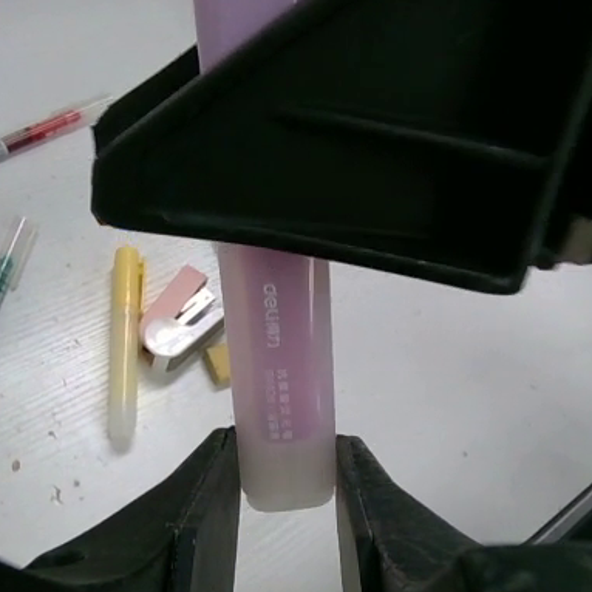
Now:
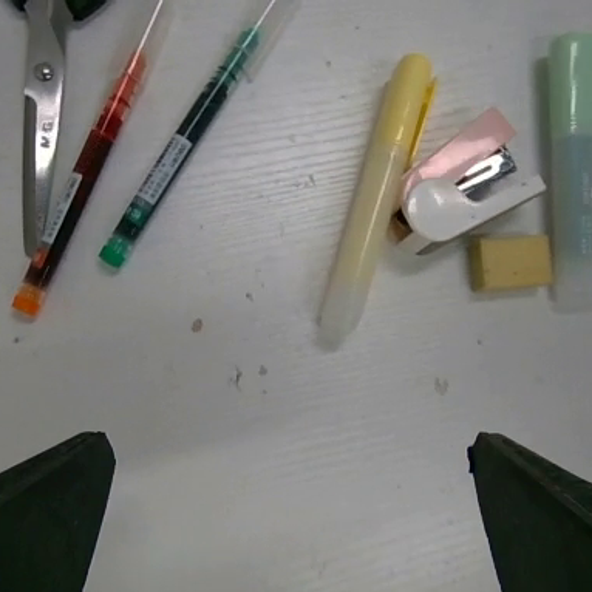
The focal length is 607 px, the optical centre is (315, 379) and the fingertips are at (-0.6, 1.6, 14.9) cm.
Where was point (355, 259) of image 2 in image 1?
[120, 386]
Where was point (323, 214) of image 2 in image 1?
[92, 362]
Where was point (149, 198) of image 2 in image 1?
out of view
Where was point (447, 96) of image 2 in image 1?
[158, 266]
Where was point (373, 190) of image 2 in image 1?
[120, 337]
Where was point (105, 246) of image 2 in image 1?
out of view
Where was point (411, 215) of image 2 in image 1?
[150, 345]
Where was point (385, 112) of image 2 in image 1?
[116, 286]
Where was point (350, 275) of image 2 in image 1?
[120, 397]
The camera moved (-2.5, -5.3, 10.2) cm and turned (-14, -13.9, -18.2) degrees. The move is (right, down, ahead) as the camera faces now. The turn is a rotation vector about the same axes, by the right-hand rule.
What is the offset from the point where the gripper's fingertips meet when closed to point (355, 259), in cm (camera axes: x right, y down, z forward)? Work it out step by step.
Same point in image 1: (120, 386)
Lens distortion: small
With the camera's turn undone = (120, 386) rotated by (14, 13.9, 18.2) degrees = (299, 201)
Disparity in y = 201 - 259 = -58 px
Pixels from centre = 201 - 379 = -178 px
Depth = (focal length * move down - pixels from centre * move ahead) / disparity = (607 * (-5.3) - (-178) * 10.2) / (-58) = (-3217.1 - (-1815.6)) / (-58) = -1401.5 / (-58) = 24.2 cm
Right of the camera = (x - centre x) * depth / focal length = (355 - 315) * 24.2 / 607 = 1.6 cm
Down from the camera = (y - centre y) * depth / focal length = (259 - 379) * 24.2 / 607 = -4.8 cm
Offset = (right, down, depth) - fingertips = (1.6, -4.8, 24.2) - (-0.6, 1.6, 14.9) = (2.2, -6.4, 9.3) cm
Between the fingers? no
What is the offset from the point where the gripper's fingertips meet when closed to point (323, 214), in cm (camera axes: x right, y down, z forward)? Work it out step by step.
Same point in image 1: (92, 362)
Lens distortion: small
With the camera's turn undone = (92, 362) rotated by (14, 13.9, 18.2) degrees = (279, 170)
Disparity in x = 279 - 323 = -44 px
Pixels from centre = 279 - 315 = -36 px
Depth = (focal length * move right - pixels from centre * move ahead) / disparity = (607 * (-2.5) - (-36) * 10.2) / (-44) = (-1517.5 - (-367.2)) / (-44) = -1150.3 / (-44) = 26.1 cm
Right of the camera = (x - centre x) * depth / focal length = (323 - 315) * 26.1 / 607 = 0.3 cm
Down from the camera = (y - centre y) * depth / focal length = (214 - 379) * 26.1 / 607 = -7.1 cm
Offset = (right, down, depth) - fingertips = (0.3, -7.1, 26.1) - (-0.6, 1.6, 14.9) = (0.9, -8.7, 11.2) cm
Between the fingers? no
